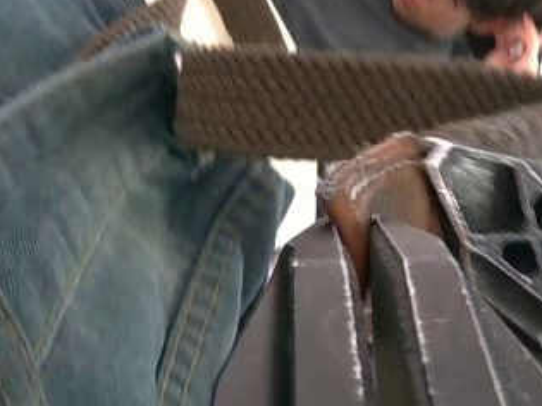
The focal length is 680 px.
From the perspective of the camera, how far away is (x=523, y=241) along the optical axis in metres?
0.108

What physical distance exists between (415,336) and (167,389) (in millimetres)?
156

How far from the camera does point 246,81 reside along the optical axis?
204mm

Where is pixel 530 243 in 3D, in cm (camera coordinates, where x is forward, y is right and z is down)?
(10.9, 4.2, 0.7)

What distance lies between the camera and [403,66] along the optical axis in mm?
165

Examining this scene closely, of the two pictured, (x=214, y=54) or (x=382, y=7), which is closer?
(x=214, y=54)

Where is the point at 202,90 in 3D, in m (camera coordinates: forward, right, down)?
(0.211, -0.021, -0.035)

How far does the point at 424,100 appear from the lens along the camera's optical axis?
0.166 meters

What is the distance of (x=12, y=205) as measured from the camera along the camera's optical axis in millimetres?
161

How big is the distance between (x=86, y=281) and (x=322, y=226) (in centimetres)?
10.9

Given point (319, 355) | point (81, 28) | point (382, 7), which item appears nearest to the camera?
point (319, 355)

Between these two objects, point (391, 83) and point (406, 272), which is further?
point (391, 83)

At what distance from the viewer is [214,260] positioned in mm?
244

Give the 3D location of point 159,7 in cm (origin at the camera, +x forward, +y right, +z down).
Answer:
(25.1, -4.1, -7.2)

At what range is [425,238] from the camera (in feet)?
0.279

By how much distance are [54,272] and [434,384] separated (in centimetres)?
12.8

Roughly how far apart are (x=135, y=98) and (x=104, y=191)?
33mm

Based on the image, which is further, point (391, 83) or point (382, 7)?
point (382, 7)

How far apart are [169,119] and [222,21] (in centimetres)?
16.5

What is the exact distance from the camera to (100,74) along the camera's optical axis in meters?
0.194

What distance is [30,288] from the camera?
158mm

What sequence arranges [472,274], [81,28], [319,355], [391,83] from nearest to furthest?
1. [319,355]
2. [472,274]
3. [391,83]
4. [81,28]
